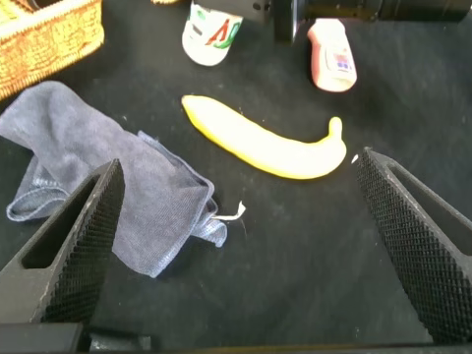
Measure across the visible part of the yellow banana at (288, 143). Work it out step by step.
Actual size ~ 16.1 cm
Edges: (196, 129), (346, 152)
Size in the image = sqrt((346 - 196)**2 + (152 - 129)**2) = 152 px
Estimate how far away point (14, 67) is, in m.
0.253
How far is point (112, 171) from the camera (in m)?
0.110
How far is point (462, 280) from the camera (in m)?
0.071
